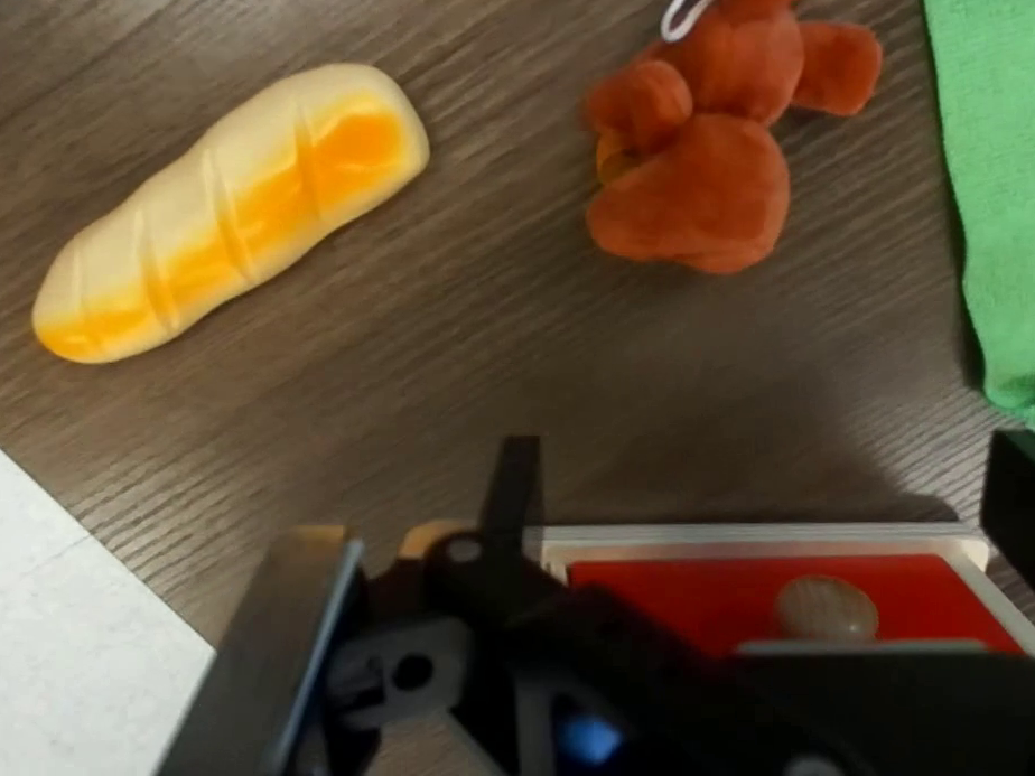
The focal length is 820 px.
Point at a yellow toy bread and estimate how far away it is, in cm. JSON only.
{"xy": [232, 216], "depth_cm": 18.2}
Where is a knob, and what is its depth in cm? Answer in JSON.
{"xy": [827, 607], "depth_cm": 19.7}
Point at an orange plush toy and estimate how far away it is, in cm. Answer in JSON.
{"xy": [697, 194], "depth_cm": 17.7}
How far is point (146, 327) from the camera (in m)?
0.19
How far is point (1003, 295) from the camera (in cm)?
23.8
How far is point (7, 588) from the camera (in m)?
1.01
